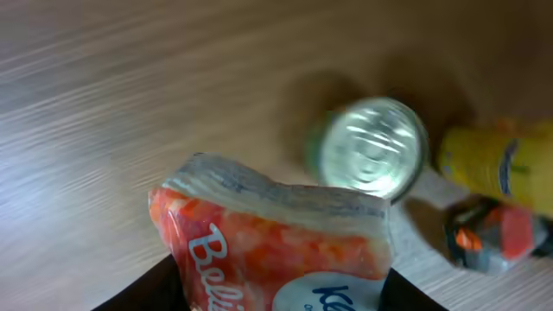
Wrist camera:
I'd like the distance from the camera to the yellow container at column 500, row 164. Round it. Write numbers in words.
Seventeen centimetres.
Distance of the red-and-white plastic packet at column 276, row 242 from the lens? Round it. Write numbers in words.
Seven centimetres.
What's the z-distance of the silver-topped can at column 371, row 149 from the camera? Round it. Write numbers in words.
Nineteen centimetres.
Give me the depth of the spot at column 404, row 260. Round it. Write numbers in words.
Twenty-five centimetres.
